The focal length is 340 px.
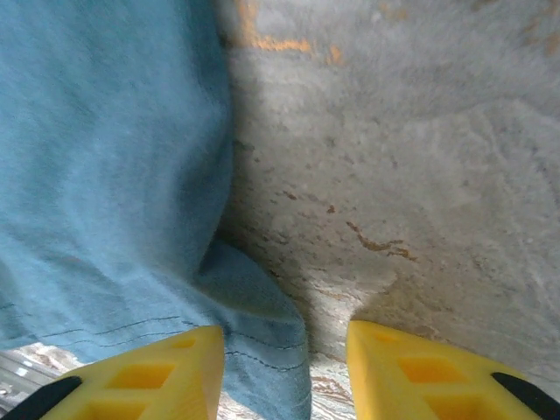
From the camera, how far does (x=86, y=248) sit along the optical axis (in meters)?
0.107

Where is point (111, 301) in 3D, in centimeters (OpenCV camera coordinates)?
(-5.9, 3.2, 11.8)

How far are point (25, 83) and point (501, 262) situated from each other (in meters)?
0.107

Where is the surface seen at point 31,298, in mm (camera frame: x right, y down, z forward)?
(-101, 36, 137)

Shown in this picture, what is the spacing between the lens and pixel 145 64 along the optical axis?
2.61 inches

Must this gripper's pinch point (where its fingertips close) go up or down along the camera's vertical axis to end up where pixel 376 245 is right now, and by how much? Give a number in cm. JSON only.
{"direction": "up", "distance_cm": 2.8}

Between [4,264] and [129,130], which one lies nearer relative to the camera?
[129,130]

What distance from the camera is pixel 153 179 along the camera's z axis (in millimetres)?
77

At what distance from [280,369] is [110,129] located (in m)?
0.074

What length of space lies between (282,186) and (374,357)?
4.1 cm

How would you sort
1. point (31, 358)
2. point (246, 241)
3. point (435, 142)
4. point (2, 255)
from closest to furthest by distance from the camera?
1. point (435, 142)
2. point (246, 241)
3. point (2, 255)
4. point (31, 358)

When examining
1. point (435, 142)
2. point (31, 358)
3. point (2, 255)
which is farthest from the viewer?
point (31, 358)

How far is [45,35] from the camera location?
0.068m

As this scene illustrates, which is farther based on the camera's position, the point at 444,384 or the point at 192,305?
the point at 192,305

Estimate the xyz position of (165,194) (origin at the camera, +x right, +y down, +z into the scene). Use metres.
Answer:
(-0.025, -0.003, 0.075)

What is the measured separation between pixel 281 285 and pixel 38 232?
8.0cm

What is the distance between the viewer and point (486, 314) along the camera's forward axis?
0.073m

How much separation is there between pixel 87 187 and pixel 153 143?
2.8cm

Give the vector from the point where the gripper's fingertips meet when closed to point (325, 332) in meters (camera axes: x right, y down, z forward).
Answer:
(0.012, -0.001, 0.004)

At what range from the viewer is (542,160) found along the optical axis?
0.175ft

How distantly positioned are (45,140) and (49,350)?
18.6 cm

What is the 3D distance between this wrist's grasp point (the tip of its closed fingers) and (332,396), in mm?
39

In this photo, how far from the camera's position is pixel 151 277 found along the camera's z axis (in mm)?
98

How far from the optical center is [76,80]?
0.072m

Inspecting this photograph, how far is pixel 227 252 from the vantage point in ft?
0.287

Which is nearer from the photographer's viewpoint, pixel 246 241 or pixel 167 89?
pixel 167 89

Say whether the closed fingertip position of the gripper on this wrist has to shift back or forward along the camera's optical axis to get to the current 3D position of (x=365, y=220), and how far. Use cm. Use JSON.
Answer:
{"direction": "back", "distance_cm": 2.1}
